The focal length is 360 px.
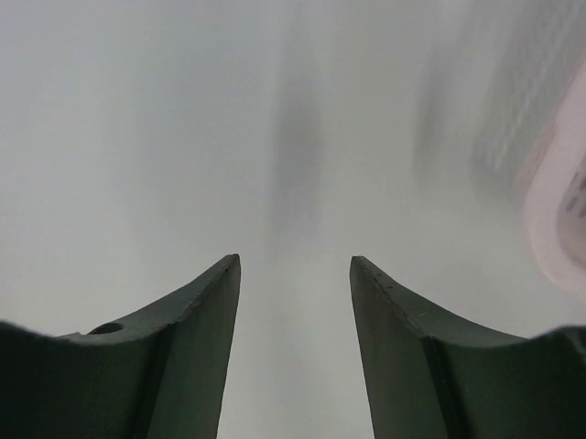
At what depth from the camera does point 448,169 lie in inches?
10.01

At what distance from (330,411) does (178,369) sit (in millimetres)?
249

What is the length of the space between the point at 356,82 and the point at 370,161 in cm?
5.7

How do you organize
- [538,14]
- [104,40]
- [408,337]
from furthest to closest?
[104,40], [538,14], [408,337]

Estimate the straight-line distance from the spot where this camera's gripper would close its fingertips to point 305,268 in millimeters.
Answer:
124

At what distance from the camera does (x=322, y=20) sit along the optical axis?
0.827 ft

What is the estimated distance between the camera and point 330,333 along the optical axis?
0.277m

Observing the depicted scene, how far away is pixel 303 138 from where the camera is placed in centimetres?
26.1

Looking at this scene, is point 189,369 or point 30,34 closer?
point 189,369

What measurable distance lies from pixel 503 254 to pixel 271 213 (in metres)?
0.172

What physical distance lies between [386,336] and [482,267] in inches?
7.96

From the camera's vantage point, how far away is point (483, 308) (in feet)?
0.867

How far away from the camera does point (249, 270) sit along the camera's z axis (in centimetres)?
27.7

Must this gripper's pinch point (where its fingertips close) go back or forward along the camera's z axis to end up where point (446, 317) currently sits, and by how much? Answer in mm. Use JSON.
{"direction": "back", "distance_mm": 66}

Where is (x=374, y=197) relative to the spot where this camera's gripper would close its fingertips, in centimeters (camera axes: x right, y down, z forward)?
(5.7, -3.5, 11.2)

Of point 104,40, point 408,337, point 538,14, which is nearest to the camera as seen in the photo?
point 408,337

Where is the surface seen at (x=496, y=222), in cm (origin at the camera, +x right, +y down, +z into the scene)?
(14.3, 0.0, 25.6)

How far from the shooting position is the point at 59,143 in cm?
28.0

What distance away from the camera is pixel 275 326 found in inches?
11.04

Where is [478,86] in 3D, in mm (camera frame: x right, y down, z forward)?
(126, -94, 246)

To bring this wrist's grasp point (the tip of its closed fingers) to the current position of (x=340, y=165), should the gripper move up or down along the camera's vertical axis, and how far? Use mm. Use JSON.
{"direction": "up", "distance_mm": 58}

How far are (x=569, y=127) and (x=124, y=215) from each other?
0.331 m

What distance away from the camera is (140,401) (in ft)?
0.202

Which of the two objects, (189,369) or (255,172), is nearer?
(189,369)

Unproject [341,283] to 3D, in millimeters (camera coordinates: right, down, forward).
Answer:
(34, 47, 271)

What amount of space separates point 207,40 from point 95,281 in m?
0.208

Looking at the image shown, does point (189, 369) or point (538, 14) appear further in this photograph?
point (538, 14)
